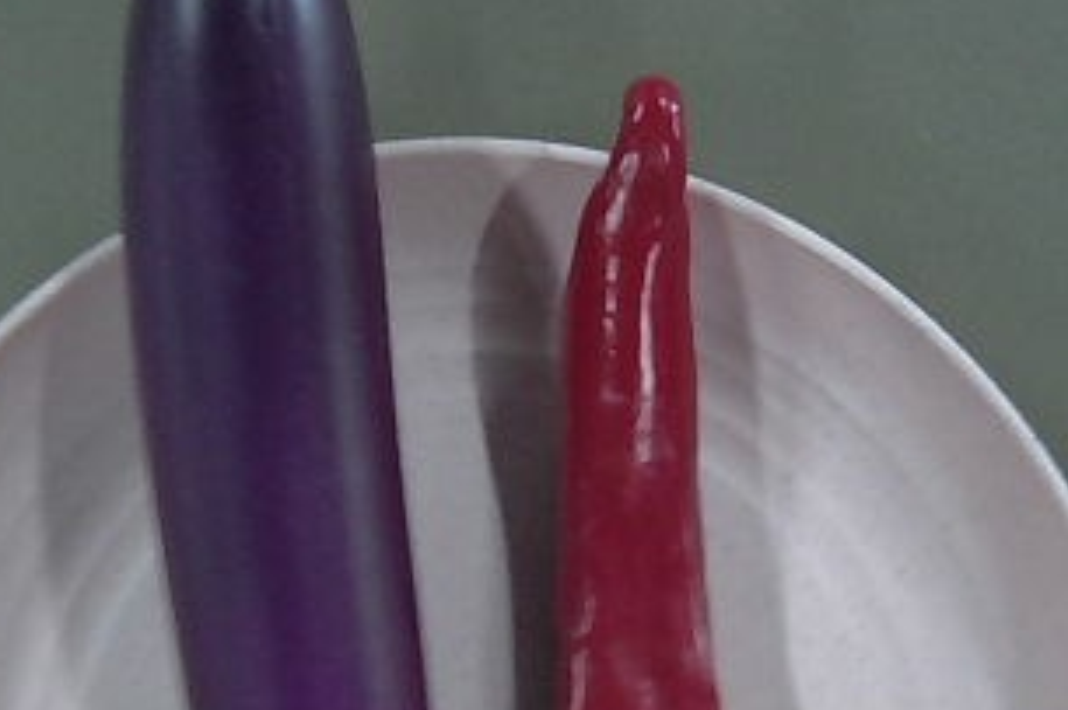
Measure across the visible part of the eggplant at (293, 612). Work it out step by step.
Real size ~ 3.8 cm
Edges: (175, 626), (415, 598)
Size in pixels = sqrt((415 - 175)**2 + (626 - 598)**2) = 242 px
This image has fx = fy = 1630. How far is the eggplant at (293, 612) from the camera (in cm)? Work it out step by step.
Depth = focal length * real size / size in pixels = 1630 * 3.8 / 242 = 25.6 cm
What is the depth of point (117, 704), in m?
0.298
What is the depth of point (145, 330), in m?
0.254
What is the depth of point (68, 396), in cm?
28.9
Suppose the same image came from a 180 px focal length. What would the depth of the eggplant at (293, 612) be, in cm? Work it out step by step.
Depth = focal length * real size / size in pixels = 180 * 3.8 / 242 = 2.8 cm
